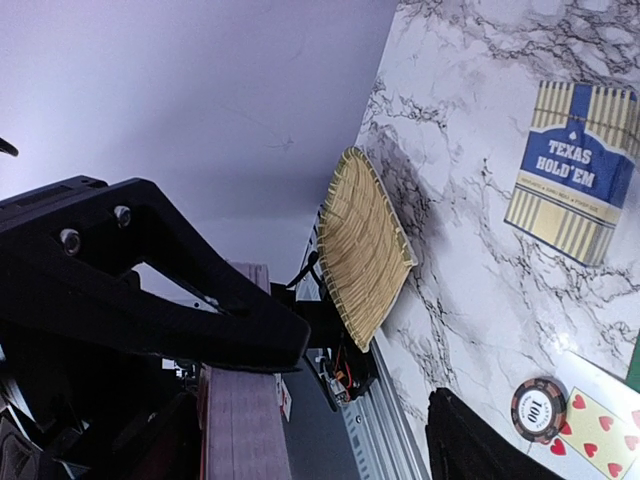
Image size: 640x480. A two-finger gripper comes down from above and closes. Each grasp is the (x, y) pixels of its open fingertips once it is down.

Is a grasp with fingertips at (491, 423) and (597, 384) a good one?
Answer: Yes

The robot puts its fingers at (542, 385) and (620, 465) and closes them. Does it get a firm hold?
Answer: No

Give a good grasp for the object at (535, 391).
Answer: [[524, 363], [552, 456]]

